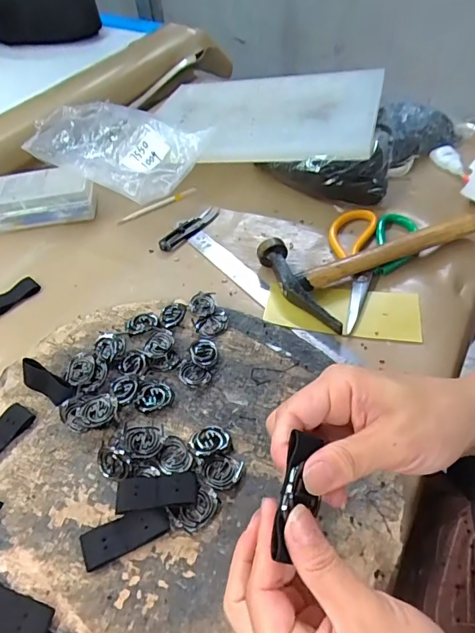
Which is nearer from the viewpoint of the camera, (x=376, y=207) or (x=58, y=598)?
(x=58, y=598)

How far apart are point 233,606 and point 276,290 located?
12.96 inches

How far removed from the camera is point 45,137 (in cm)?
64.1

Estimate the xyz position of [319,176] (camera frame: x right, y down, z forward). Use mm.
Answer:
(105, -180, 572)

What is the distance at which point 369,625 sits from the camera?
187mm

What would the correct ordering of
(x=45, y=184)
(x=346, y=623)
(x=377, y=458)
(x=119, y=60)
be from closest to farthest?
(x=346, y=623) → (x=377, y=458) → (x=45, y=184) → (x=119, y=60)

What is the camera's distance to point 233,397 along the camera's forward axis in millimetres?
395

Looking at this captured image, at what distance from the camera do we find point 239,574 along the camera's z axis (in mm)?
227

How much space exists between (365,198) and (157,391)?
0.369 metres

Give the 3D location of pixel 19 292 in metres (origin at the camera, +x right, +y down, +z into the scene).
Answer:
(-0.259, -0.028, 0.530)

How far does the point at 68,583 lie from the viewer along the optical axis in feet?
1.005

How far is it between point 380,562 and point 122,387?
24.2 cm

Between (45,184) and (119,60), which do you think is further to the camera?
(119,60)

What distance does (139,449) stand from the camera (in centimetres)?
35.5

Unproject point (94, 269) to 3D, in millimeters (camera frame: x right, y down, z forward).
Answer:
(-175, -58, 545)

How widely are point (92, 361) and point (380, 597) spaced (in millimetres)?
307

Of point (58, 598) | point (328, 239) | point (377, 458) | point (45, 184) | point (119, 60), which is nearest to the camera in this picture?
point (377, 458)

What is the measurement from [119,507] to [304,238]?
0.372 m

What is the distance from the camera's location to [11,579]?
311 mm

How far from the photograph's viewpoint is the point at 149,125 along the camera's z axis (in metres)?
0.639

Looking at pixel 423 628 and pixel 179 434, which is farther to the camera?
pixel 179 434

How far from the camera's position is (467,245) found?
1.705ft

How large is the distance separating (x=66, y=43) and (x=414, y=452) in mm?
1183
